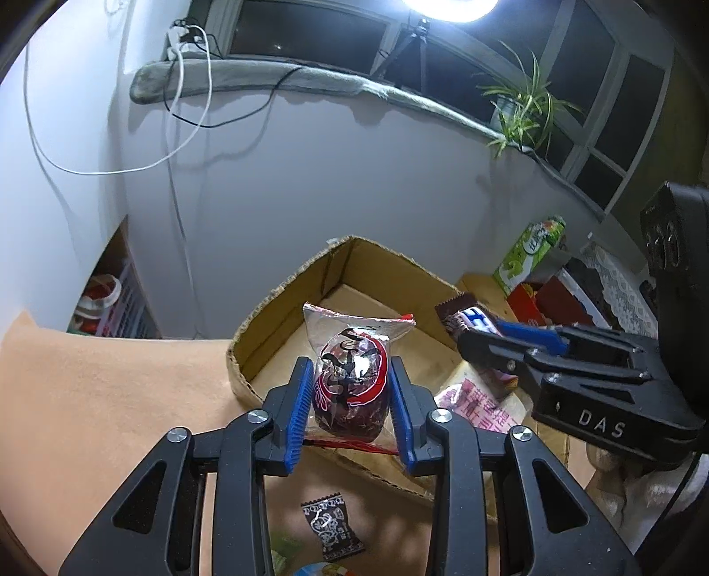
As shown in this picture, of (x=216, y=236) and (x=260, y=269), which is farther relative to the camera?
(x=260, y=269)

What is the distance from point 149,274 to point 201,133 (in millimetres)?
407

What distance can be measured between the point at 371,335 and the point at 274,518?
140 mm

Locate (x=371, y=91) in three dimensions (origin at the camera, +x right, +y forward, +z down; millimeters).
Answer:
(38, 376, -352)

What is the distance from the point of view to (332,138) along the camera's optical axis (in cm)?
45.2

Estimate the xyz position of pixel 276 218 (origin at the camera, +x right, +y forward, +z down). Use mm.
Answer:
(-157, 559, -164)

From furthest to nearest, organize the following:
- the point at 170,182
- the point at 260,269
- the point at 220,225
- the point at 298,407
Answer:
the point at 260,269 → the point at 220,225 → the point at 170,182 → the point at 298,407

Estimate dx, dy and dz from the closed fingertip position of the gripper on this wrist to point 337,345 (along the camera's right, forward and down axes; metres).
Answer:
(-0.004, -0.021, -0.014)

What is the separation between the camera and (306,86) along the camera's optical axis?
0.36m

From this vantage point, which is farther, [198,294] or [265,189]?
[198,294]

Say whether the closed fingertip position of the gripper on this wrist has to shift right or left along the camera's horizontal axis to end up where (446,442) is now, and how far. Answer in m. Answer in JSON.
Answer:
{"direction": "right", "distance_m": 0.028}

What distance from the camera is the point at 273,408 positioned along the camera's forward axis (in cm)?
8.3

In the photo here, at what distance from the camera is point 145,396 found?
15.0cm

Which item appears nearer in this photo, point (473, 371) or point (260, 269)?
point (473, 371)

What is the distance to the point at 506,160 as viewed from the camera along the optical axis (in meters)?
0.53

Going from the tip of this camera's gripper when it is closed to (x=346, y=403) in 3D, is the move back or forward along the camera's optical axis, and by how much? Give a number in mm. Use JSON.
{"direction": "back", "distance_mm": 34}

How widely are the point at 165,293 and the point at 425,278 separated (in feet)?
2.32

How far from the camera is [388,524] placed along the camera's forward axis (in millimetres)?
140

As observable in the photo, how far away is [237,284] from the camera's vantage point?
0.68m

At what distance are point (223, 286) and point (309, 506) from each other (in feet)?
2.09

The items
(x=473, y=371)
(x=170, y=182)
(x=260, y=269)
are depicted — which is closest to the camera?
(x=473, y=371)

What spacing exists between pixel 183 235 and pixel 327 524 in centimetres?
61.0

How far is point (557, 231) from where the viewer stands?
0.66 metres

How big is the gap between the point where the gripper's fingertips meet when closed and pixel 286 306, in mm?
86

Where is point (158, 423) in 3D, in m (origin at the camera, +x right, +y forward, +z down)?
(-0.135, 0.142, 0.092)

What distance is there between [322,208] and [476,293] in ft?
1.80

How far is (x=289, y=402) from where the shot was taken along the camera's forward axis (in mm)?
86
